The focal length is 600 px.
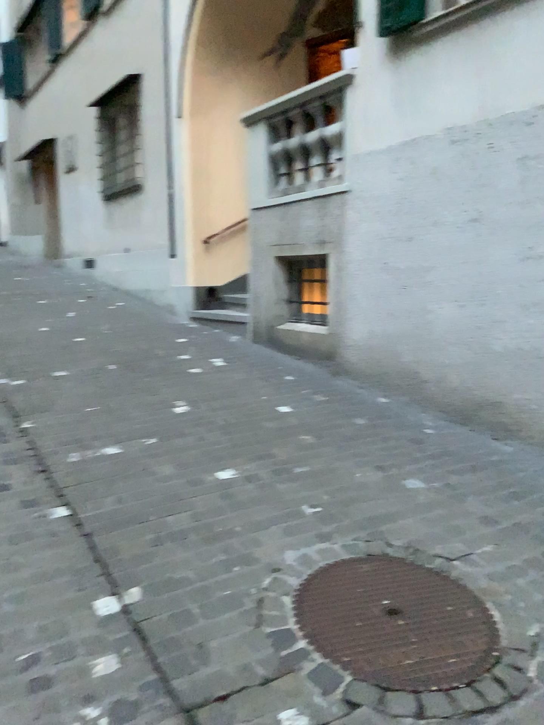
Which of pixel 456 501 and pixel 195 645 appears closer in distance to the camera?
pixel 195 645

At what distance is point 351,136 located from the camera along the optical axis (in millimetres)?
4996

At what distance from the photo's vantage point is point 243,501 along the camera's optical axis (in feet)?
9.69

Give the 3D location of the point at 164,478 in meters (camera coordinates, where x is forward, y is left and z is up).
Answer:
(3.18, 0.56, -0.65)

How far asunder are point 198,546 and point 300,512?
1.80ft

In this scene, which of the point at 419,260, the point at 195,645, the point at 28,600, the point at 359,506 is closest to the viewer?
the point at 195,645

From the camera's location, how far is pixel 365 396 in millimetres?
4637

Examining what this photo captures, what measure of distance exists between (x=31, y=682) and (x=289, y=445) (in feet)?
6.93

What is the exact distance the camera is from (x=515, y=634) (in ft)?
6.82

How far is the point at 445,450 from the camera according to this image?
3.67 metres

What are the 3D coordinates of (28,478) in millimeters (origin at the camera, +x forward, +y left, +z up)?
(3119, 1256, -643)

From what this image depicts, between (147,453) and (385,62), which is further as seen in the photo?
(385,62)

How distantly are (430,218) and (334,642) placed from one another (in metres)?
3.13

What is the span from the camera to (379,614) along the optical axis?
2.15m

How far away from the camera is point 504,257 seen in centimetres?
379

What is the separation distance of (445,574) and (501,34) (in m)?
3.23

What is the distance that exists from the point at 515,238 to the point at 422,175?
3.05 feet

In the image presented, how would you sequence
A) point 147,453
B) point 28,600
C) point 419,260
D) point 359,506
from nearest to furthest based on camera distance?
point 28,600, point 359,506, point 147,453, point 419,260

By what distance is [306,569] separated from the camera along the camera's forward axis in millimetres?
2412

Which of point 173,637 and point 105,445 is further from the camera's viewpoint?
point 105,445

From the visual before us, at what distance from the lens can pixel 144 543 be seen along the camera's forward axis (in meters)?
2.56

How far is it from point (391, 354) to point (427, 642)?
2907 millimetres

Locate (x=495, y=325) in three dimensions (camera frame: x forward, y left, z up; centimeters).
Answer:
(387, -145, 19)
